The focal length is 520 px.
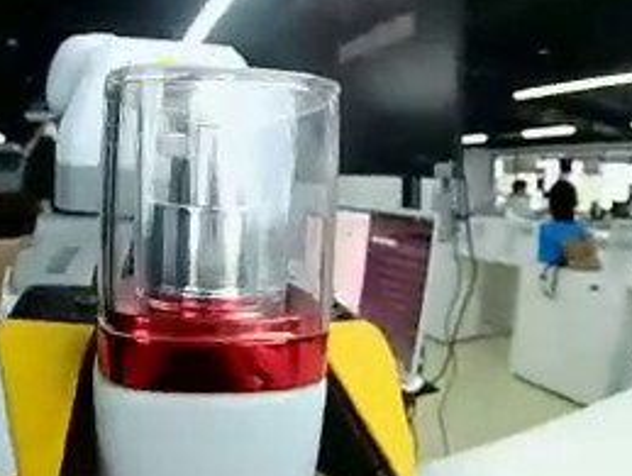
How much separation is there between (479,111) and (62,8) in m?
4.605

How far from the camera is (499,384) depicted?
305.1 cm

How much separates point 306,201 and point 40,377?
2.39 inches

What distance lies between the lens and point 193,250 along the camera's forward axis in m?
0.073

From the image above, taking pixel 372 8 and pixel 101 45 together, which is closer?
pixel 101 45

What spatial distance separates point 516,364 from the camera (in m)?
3.074

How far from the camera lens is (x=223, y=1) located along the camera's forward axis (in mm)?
3498

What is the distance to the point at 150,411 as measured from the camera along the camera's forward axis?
0.072 metres

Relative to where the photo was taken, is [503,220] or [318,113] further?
[503,220]

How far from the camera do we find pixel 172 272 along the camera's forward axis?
0.073 metres

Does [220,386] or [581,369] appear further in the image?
[581,369]

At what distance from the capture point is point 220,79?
0.240ft

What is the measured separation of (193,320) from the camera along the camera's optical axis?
7.3cm

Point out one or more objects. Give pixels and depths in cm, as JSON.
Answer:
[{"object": "pump bottle", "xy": [215, 430], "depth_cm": 7.3}]

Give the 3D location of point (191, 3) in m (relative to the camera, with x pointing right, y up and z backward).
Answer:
(-0.934, 1.896, -3.754)

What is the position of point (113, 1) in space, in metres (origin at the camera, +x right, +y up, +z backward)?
(-1.538, 1.911, -3.559)

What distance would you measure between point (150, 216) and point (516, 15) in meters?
4.626

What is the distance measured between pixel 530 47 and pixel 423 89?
469.1 cm
